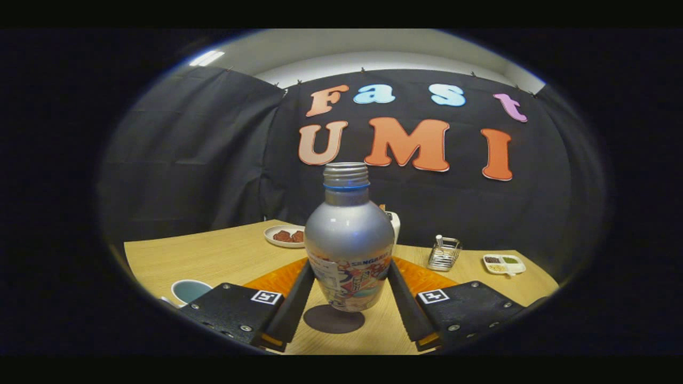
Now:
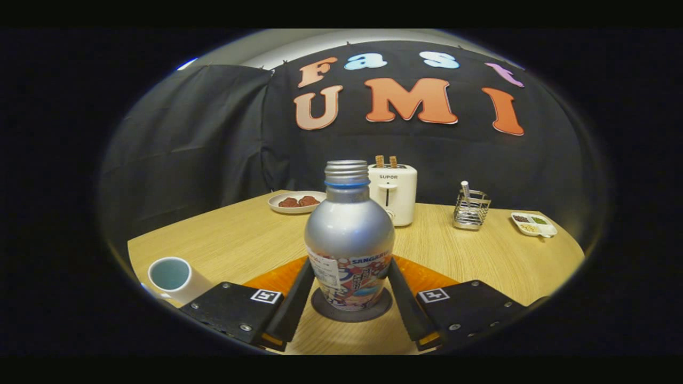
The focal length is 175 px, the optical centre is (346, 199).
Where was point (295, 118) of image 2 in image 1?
[298, 149]
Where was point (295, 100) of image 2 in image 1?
[301, 130]
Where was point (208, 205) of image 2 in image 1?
[204, 221]
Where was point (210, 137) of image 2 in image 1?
[215, 156]
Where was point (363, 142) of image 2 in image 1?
hidden
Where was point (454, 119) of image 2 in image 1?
[446, 167]
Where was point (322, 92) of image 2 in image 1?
[328, 125]
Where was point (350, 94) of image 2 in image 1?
[354, 132]
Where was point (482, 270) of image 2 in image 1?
hidden
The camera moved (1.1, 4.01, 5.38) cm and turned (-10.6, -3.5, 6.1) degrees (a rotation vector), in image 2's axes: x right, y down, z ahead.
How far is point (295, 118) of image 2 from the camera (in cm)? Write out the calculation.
Same point in image 1: (298, 149)
Lens distortion: too large to triangulate
Estimated depth ≈ 77.0 cm
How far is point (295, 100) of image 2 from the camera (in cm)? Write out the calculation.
Same point in image 1: (301, 130)
Lens distortion: too large to triangulate
Estimated depth ≈ 73.4 cm
